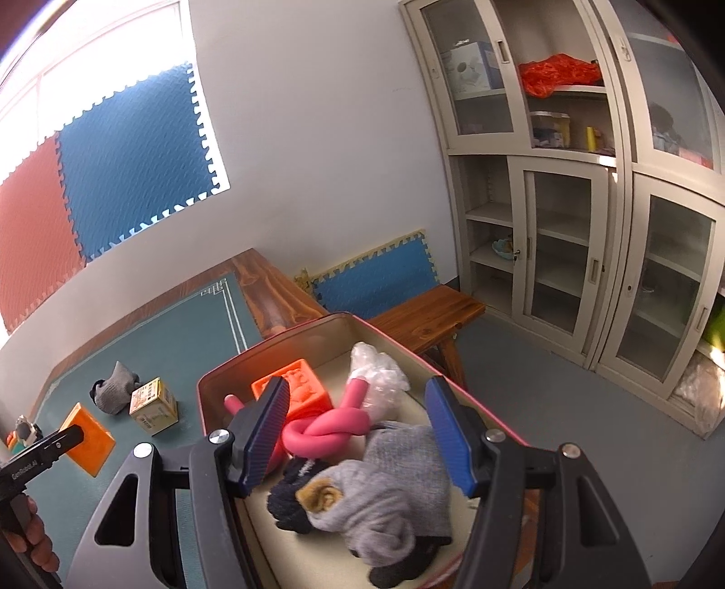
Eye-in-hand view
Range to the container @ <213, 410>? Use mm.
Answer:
about 234 mm
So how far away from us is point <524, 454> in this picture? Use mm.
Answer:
about 61 mm
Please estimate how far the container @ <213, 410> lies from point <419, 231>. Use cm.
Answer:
about 116.8 cm
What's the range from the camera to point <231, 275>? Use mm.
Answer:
about 678 mm
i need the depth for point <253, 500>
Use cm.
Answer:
about 17.6 cm
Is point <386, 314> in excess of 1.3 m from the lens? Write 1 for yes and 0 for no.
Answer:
0
